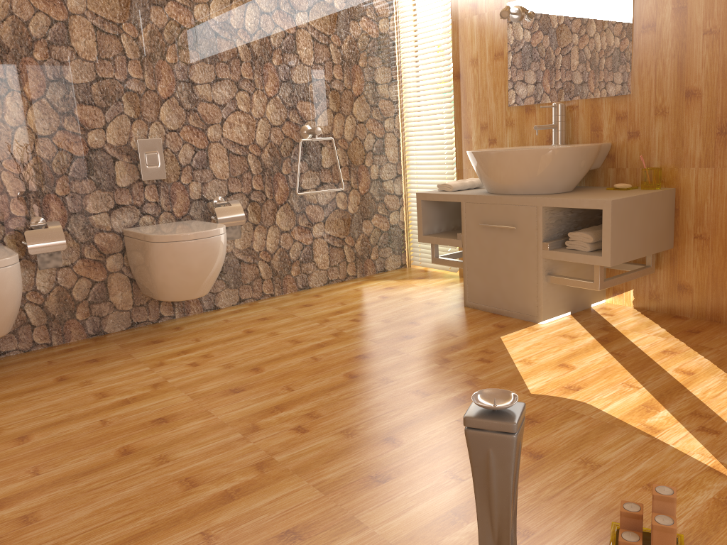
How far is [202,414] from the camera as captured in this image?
2.10 metres

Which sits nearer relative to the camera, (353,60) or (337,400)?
(337,400)

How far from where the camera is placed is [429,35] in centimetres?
376

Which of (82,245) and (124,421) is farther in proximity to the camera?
(82,245)

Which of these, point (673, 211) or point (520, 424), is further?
point (673, 211)

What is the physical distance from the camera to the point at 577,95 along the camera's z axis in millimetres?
3036

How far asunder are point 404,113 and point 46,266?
2321 mm

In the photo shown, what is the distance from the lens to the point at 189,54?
3.17m

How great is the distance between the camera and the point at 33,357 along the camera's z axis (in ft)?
9.29

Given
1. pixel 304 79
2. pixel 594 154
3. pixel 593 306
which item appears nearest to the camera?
pixel 594 154

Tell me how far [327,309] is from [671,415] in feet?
6.04

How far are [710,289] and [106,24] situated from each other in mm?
2948

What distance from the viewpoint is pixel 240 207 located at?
330 centimetres

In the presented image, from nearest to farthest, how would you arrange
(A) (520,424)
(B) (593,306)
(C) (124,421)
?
(A) (520,424) < (C) (124,421) < (B) (593,306)

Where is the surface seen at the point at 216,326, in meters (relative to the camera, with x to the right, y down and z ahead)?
(-0.73, 0.27, 3.14)

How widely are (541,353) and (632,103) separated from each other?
1249mm

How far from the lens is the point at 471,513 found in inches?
57.4

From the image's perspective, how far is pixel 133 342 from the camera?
296 centimetres

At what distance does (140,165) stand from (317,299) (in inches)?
46.1

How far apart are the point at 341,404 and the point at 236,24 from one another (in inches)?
86.3

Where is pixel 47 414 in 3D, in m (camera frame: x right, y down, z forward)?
(-1.10, 0.49, 2.18)

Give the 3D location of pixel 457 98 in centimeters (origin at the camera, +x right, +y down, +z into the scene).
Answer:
(55, -101, 366)

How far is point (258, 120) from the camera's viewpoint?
135 inches
